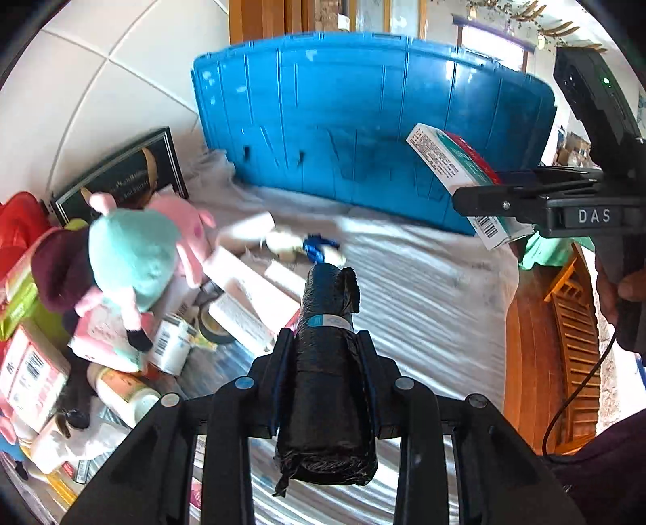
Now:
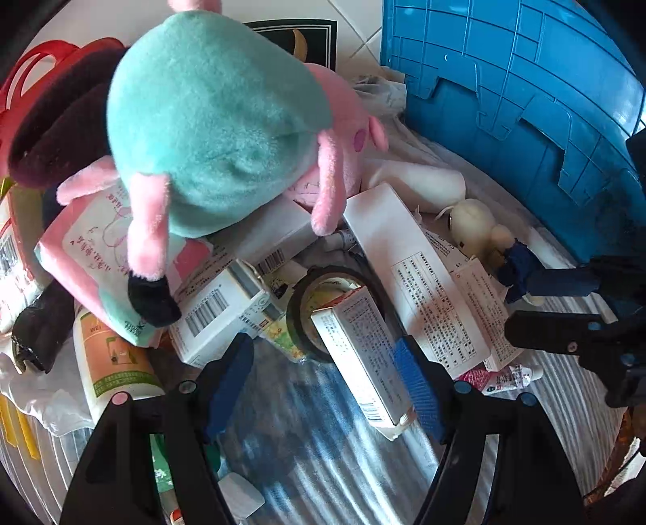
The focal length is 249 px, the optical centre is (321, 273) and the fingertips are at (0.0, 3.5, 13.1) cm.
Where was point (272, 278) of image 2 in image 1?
[186, 318]
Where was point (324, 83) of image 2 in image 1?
[169, 213]
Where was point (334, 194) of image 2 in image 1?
[193, 268]
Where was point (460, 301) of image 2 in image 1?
[278, 292]
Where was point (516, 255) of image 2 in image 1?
[308, 246]
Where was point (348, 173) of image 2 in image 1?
[198, 251]
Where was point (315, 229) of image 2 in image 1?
[191, 286]
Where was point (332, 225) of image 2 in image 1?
[198, 282]
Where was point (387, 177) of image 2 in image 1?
[223, 239]
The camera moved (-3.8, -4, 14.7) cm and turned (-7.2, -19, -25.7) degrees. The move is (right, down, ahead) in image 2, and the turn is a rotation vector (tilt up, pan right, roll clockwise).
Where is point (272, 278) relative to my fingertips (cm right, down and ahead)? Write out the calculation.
Match in image 1: (186, 318)
Lens distortion: too large to triangulate
Estimated depth: about 16.1 cm
Right of the camera = (x - centre x) * depth / focal length = (272 - 321) * 16.1 / 249 = -3.2 cm
Down from the camera = (y - centre y) * depth / focal length = (278 - 273) * 16.1 / 249 = 0.3 cm
Offset = (right, down, depth) - fingertips = (-3.2, 0.3, 16.1) - (0.0, 3.5, 13.1) = (-3.2, -3.2, 3.0) cm
Is that point where the fingertips would close? no
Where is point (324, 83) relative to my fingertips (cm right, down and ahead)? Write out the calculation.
Match in image 1: (169, 213)
Lens distortion: too large to triangulate
Estimated depth: about 11.5 cm
Right of the camera: about 0.2 cm
Down from the camera: about -11.2 cm
Offset = (right, down, depth) - fingertips = (0.2, -11.2, 11.5) - (0.0, 3.5, 13.1) = (0.2, -14.7, -1.6) cm
Is that point where the fingertips would close? no
